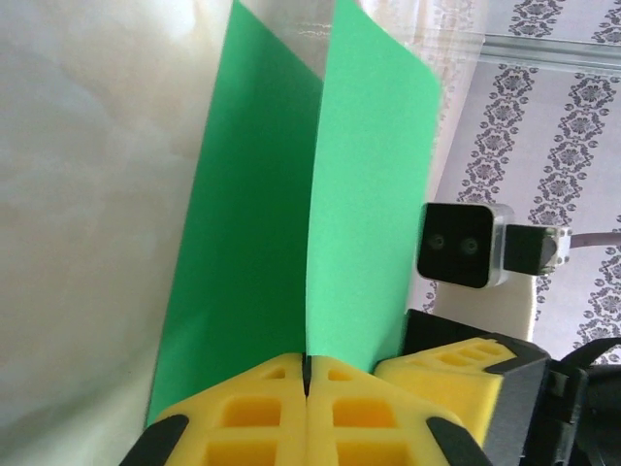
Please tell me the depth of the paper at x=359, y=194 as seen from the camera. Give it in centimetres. approx. 10.9 cm
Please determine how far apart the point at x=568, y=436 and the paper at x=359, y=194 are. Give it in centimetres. approx. 13.7 cm
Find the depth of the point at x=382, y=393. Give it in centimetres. approx. 7.2 cm
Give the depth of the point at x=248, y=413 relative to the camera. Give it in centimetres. approx. 7.3 cm
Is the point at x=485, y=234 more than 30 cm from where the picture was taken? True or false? false
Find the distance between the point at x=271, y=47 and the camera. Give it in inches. approx. 4.0 in
